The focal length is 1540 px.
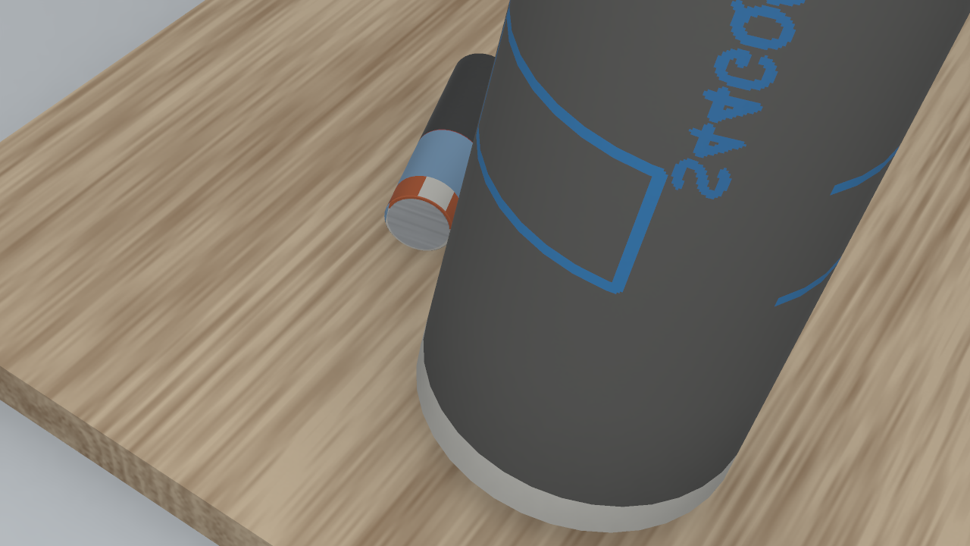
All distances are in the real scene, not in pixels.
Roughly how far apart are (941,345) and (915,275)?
0.02 metres

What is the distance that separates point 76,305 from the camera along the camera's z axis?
0.28m

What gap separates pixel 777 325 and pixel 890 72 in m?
0.05

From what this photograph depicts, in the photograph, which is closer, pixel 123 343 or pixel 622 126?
pixel 622 126

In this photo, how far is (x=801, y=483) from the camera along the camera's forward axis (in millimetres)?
288

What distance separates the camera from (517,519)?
10.64 inches

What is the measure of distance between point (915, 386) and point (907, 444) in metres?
0.02

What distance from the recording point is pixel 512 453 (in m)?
0.26

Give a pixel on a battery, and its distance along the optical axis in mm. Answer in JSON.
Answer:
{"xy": [440, 160], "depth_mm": 308}

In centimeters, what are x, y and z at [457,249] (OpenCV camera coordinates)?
(-0.4, -0.4, 25.0)

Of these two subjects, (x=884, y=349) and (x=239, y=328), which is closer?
(x=239, y=328)

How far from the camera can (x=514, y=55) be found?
0.22m

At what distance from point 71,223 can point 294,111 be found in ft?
0.19

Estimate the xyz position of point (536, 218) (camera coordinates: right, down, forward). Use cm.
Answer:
(0.7, -0.8, 22.4)

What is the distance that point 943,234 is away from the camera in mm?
346

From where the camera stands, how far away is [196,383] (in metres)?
0.28

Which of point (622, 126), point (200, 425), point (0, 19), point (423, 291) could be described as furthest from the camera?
point (0, 19)

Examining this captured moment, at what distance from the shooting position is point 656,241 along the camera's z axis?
21.4 centimetres
